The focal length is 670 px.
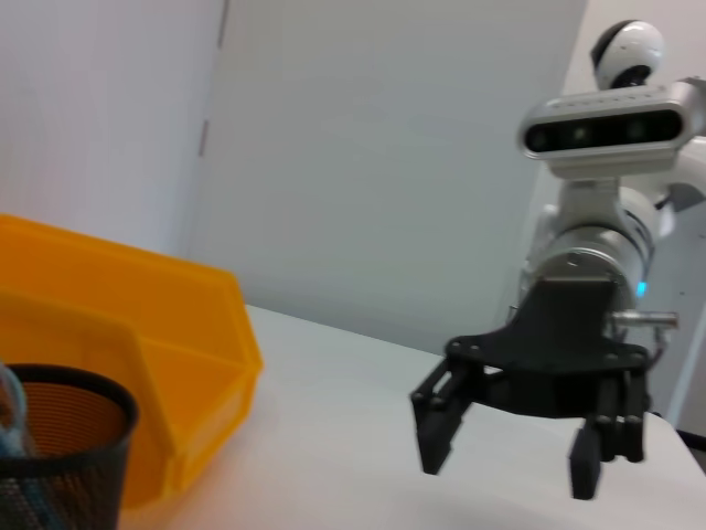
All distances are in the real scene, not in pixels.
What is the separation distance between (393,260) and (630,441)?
1.765ft

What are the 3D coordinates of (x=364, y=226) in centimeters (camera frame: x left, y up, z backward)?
(-2.4, 5.1, -83.0)

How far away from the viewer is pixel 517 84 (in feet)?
2.540

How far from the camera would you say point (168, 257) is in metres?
0.469

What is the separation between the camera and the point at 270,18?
2.627 feet

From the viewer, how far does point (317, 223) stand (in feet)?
2.751

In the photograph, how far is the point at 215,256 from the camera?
0.866 meters

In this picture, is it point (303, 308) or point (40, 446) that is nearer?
point (40, 446)

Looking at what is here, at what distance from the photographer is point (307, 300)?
0.860 metres

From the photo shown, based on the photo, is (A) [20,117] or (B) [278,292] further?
(B) [278,292]

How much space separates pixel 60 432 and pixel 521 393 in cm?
22.4

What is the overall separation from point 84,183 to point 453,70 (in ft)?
1.402

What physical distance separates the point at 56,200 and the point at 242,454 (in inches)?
10.83

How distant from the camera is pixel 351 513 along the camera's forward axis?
43.2 centimetres

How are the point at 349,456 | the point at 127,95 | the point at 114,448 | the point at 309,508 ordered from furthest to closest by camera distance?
1. the point at 127,95
2. the point at 349,456
3. the point at 309,508
4. the point at 114,448

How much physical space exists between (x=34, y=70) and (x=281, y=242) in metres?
0.394

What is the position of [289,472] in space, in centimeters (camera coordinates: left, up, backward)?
(3.8, -14.1, -46.5)

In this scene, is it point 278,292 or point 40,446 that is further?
point 278,292

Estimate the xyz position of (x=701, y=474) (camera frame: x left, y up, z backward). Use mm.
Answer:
(-317, -184, -604)

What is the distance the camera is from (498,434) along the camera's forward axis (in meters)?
0.598

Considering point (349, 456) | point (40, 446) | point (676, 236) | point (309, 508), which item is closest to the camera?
point (40, 446)

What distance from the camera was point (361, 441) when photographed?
53.0cm

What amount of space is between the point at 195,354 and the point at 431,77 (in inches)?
18.53
